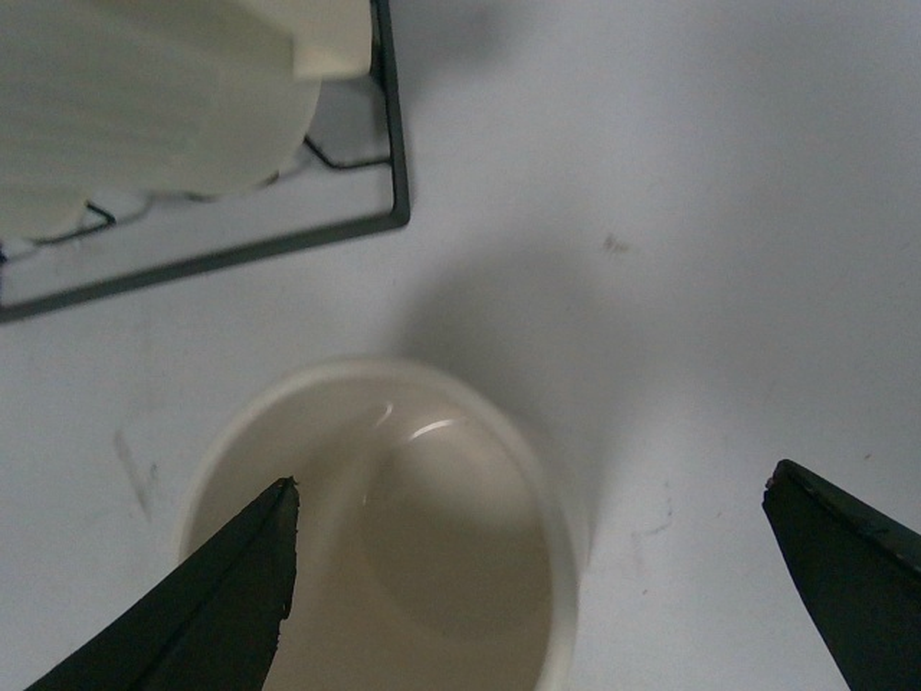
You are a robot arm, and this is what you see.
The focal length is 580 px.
What distance separates the cup located at (389,547) from the camera in inches?
8.2

You're looking through the wrist camera. How would you move to aim straight at the cup located at (389,547) in inches? Count right and down as positive.
[-1.3, 3.7]

